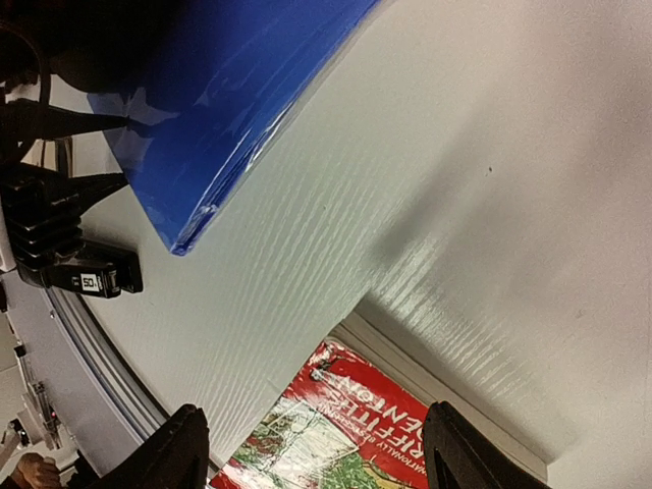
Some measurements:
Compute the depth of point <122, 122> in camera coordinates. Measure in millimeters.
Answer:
Its depth is about 193 millimeters.
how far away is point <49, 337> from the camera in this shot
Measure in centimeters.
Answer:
The depth is 44.0 centimeters.
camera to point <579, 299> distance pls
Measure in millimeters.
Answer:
It's about 109 millimeters away.
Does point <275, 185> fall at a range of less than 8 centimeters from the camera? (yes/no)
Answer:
No
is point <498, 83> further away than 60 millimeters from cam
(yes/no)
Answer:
Yes
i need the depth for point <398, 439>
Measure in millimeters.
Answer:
About 138 millimeters.
